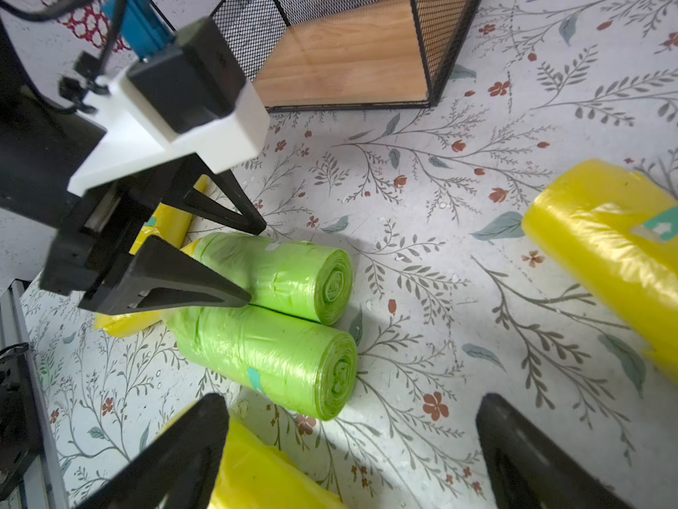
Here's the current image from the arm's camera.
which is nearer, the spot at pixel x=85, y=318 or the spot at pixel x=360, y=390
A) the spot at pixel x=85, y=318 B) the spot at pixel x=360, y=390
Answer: B
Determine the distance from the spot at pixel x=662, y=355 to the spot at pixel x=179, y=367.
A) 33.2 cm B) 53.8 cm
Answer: A
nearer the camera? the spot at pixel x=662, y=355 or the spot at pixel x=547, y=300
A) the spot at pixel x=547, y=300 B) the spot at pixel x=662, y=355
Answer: B
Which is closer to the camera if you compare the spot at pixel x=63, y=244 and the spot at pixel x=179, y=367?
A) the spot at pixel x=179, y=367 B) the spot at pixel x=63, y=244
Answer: B
